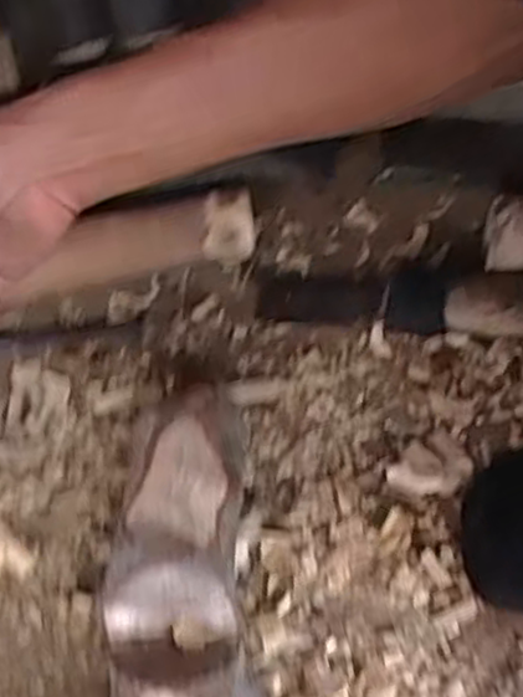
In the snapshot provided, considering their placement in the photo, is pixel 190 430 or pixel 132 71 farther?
pixel 190 430

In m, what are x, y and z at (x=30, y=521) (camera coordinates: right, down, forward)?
(-0.162, 0.121, 0.629)

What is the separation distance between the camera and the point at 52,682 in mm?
567

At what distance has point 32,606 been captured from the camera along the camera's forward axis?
1.960 ft

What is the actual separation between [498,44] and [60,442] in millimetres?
410

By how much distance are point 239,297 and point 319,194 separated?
0.410 ft

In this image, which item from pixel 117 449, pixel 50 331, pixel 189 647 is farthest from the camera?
pixel 50 331

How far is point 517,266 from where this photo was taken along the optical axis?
674 millimetres

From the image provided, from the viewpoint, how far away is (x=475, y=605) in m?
0.571

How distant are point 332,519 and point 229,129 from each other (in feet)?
0.933

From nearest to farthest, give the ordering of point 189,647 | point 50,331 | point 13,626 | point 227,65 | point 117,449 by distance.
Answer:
1. point 227,65
2. point 189,647
3. point 13,626
4. point 117,449
5. point 50,331

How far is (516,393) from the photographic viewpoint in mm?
660

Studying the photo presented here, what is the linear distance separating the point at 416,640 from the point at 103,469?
250 millimetres

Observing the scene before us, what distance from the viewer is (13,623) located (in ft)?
1.943

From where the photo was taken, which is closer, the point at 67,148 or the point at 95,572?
the point at 67,148

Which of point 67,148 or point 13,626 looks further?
point 13,626

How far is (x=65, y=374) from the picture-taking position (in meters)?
0.697

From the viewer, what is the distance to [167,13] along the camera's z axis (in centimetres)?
87.8

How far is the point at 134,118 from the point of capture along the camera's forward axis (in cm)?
44.0

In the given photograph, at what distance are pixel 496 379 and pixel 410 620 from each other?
0.196 metres

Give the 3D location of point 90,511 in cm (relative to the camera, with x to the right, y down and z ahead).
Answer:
(-12.2, 11.6, 63.9)

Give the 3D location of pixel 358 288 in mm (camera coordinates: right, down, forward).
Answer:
(76, -46, 720)

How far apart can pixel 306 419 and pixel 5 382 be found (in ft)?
0.810
